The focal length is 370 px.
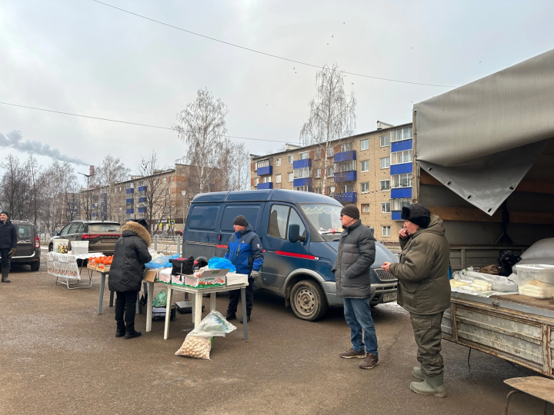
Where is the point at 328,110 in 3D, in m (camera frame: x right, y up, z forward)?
(4.09, 7.78, 29.88)

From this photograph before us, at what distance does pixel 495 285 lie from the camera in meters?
3.84

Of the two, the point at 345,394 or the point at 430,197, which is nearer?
the point at 345,394

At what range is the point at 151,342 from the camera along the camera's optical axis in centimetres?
529

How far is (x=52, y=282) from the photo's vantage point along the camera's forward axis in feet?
33.7

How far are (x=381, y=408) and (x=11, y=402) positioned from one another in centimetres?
343

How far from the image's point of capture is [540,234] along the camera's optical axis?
19.7 ft

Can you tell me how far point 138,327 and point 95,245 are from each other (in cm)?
779

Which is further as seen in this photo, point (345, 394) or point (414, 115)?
point (414, 115)

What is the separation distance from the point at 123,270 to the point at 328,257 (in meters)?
3.19

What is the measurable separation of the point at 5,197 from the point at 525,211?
96.7 feet

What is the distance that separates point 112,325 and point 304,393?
3.75 m

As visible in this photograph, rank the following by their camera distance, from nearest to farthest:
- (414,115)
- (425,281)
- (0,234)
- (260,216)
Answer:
(425,281), (414,115), (260,216), (0,234)

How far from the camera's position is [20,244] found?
11.4 meters

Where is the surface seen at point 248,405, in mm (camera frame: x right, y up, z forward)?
(-263, -1854, 3496)

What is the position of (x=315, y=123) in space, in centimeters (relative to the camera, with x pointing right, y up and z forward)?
(322, 697, 3092)

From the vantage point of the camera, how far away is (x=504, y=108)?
3.49m

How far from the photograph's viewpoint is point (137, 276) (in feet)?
17.5

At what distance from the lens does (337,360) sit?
471 centimetres

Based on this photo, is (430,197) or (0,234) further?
(0,234)

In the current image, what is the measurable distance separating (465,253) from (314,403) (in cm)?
302

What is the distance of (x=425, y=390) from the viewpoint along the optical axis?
12.4ft

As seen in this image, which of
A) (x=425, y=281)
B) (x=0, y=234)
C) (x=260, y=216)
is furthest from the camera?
(x=0, y=234)
